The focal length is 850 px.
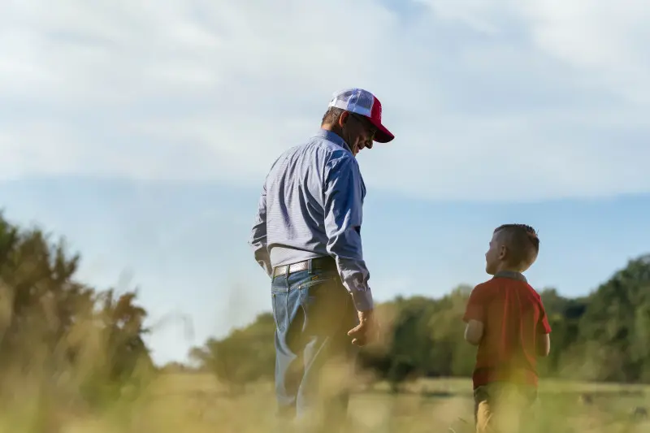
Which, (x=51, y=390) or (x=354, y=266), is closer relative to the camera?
(x=51, y=390)

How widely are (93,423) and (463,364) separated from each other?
1848 millimetres

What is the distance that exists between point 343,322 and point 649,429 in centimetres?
229

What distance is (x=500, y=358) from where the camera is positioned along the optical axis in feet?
15.3

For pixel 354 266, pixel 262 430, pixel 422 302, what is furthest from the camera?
pixel 422 302

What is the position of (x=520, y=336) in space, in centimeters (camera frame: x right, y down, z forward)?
(111, 68, 481)

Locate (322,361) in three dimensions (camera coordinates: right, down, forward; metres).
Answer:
(-0.01, 0.78, 4.52)

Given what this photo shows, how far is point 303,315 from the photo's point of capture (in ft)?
15.5

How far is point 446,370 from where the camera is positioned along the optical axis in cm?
1188

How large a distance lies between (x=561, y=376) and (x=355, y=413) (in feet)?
2.52

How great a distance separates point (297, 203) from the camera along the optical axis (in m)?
4.96

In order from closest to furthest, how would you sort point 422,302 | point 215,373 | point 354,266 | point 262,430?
point 262,430, point 215,373, point 354,266, point 422,302

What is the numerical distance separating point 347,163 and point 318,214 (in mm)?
361

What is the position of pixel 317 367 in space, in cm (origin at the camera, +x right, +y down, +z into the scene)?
(-4, 81, 454)

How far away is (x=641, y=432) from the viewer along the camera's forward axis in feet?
8.07

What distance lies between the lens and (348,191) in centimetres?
462

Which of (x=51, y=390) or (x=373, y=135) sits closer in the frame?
(x=51, y=390)

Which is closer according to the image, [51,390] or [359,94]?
[51,390]

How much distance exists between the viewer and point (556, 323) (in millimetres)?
5367

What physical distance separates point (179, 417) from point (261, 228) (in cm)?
320

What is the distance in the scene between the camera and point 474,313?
4.79 m

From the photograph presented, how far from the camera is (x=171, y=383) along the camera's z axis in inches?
108

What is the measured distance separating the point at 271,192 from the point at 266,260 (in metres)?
0.53
